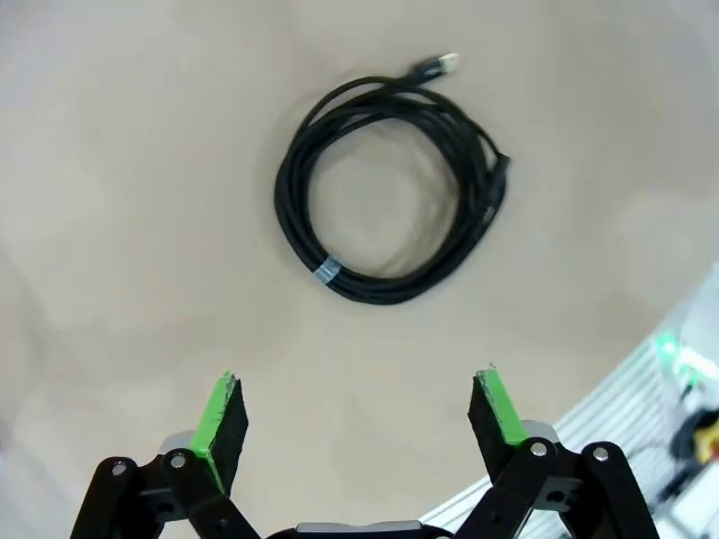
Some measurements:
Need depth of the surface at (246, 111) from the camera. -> roughly 23.9 cm
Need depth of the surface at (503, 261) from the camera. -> roughly 28.4 cm
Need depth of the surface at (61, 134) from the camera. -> roughly 21.7 cm
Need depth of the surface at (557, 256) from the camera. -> roughly 29.1 cm
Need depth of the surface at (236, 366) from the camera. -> roughly 26.6 cm
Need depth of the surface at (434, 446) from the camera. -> roughly 30.2 cm
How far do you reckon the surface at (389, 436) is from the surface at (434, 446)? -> roughly 4.0 cm
